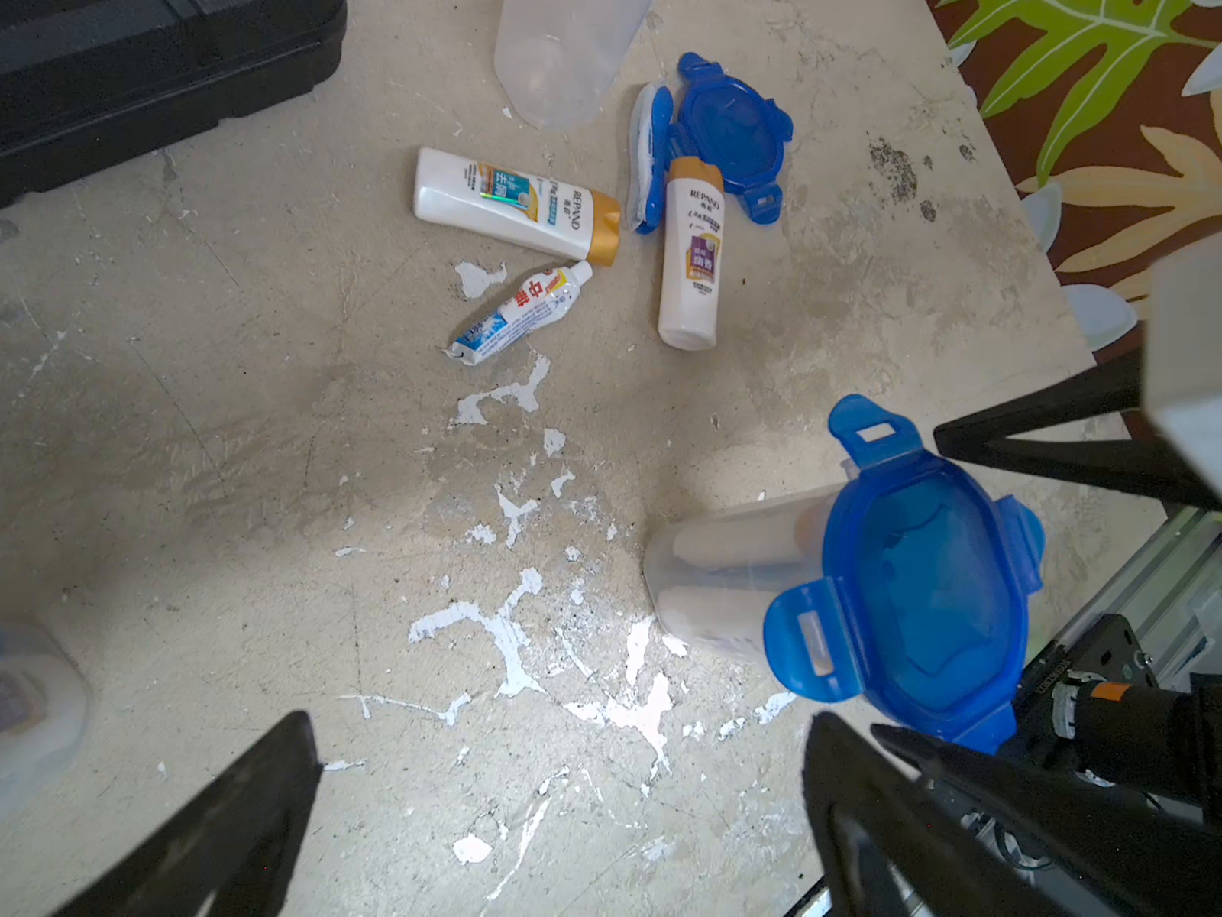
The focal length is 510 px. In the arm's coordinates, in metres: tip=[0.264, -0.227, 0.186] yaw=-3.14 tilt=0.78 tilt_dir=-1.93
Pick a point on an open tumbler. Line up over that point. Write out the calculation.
Open tumbler: at (561, 54)
Going straight down, the gripper lands at: (445, 651)
Offset right in the image ≈ 0.040 m
Offset up in the image ≈ 0.301 m
Image right, in the arm's axes = (cos(yaw), sin(yaw)) = (cos(-3.14), sin(-3.14)) = (-1.000, -0.002)
Image up, in the arm's axes = (-sin(yaw), cos(yaw)) = (0.002, -1.000)
Move = offset right · image right + offset up · image up = 0.040 · (-1.000, -0.002) + 0.301 · (0.002, -1.000) = (-0.039, -0.301) m
New position = tip + move = (0.264, -0.227) + (-0.039, -0.301) = (0.225, -0.528) m
Length of the move = √((-0.039)² + (-0.301)²) = 0.304 m
Lined up to begin with (within 0.02 m)? 0.304 ≥ 0.02, so no
